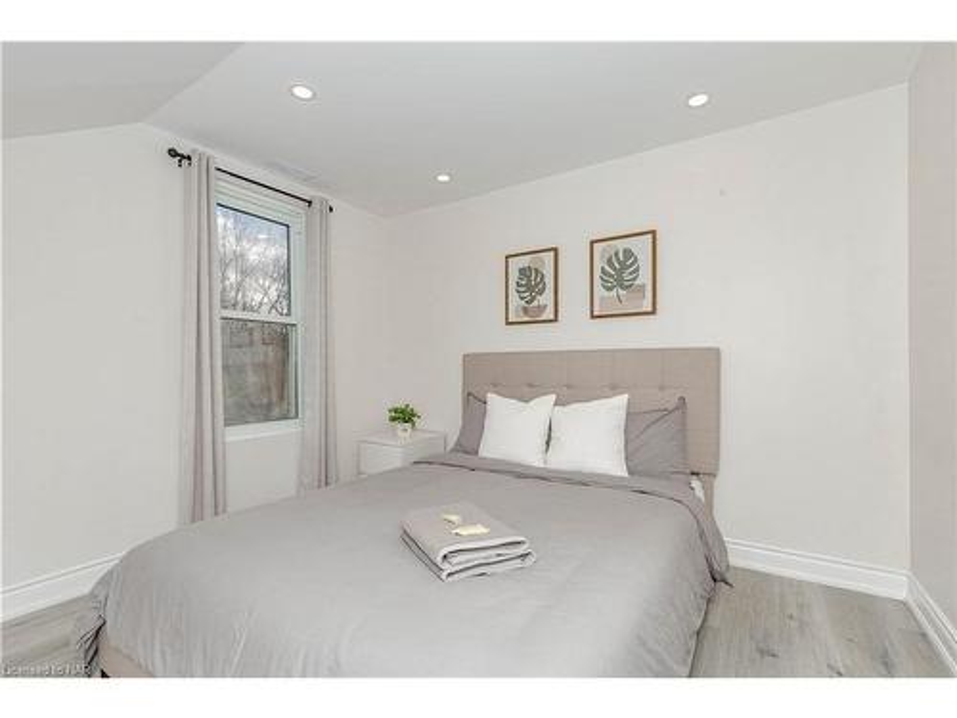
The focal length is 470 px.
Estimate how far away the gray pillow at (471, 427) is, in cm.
297.5
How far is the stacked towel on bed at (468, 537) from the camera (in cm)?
132.6
